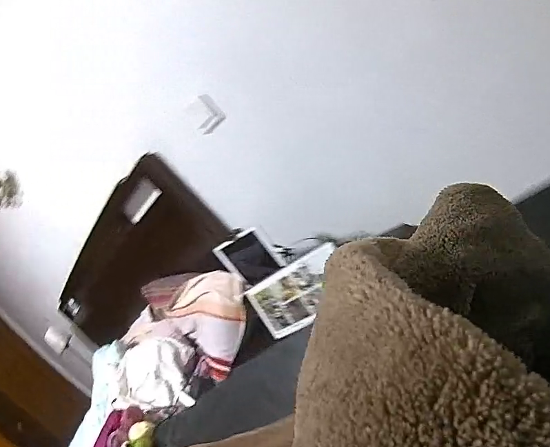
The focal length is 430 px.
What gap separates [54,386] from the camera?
351.4 cm

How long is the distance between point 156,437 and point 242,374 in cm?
21.9

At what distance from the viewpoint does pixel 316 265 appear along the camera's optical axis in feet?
2.908

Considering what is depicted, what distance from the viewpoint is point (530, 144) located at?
76.1 cm

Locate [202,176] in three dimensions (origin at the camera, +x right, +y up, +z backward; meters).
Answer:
(-0.218, 0.145, -1.263)

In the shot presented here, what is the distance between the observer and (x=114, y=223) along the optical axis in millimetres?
1575

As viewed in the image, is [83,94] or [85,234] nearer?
[83,94]

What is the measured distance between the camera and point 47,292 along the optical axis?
2484 millimetres

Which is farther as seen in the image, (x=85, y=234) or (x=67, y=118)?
(x=85, y=234)

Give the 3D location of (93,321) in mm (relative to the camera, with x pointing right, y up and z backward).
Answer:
(-1075, -487, -2270)

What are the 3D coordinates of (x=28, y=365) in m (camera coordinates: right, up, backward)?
(-2.458, -1.127, -3.452)

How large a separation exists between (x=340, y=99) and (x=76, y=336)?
8.082 feet

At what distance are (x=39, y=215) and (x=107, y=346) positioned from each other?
745mm

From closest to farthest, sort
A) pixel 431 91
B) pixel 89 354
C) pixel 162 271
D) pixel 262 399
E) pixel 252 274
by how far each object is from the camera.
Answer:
pixel 262 399 → pixel 431 91 → pixel 252 274 → pixel 162 271 → pixel 89 354

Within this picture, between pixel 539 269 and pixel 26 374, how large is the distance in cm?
433.0

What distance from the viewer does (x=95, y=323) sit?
7.482 feet

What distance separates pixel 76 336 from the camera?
2.608 metres

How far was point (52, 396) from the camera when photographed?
3.456 meters

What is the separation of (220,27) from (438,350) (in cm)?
104.4

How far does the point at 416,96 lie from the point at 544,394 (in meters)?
0.877

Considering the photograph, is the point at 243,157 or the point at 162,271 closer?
the point at 243,157

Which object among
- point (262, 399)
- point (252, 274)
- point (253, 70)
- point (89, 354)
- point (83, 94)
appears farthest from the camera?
point (89, 354)

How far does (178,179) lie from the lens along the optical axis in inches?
51.83
